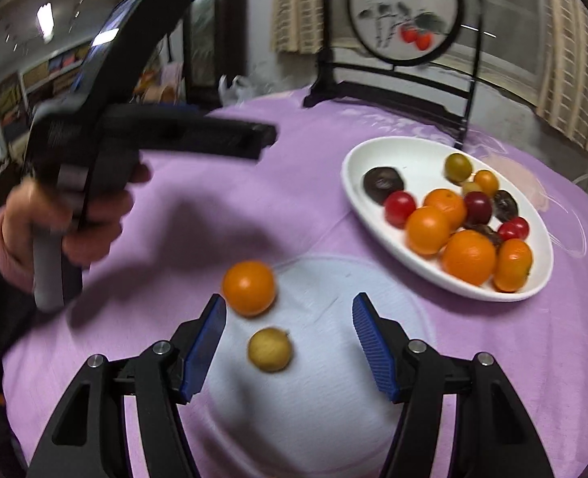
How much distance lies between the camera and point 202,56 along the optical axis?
4.125 feet

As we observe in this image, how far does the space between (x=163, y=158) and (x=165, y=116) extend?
292mm

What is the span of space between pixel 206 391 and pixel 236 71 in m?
1.666

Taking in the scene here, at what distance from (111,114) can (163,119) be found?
0.024 meters

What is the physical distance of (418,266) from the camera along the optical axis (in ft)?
0.487

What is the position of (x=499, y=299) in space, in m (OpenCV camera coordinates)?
(0.139, 0.042, 0.123)

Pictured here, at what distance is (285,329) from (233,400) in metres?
0.057

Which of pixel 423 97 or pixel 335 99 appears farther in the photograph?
pixel 423 97

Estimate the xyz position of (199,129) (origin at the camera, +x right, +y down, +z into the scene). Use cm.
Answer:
(-4.2, -4.8, 9.7)

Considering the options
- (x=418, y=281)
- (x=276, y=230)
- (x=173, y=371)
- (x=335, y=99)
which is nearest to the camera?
(x=173, y=371)

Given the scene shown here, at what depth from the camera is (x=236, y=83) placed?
1031 millimetres

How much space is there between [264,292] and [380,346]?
0.277 feet

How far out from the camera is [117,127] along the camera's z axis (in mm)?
75

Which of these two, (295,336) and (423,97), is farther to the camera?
(423,97)

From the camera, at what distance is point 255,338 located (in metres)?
0.128

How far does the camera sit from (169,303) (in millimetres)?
164

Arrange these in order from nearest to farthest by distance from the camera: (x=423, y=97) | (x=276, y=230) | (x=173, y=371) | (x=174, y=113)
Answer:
(x=173, y=371), (x=174, y=113), (x=276, y=230), (x=423, y=97)

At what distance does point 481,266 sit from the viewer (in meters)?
0.137

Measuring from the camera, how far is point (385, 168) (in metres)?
0.233

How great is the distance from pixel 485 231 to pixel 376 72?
420 mm

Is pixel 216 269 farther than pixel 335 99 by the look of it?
No

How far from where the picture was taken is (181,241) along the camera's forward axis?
8.23 inches

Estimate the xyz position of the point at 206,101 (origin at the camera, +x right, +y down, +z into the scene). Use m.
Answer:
(-0.594, -0.930, 1.438)
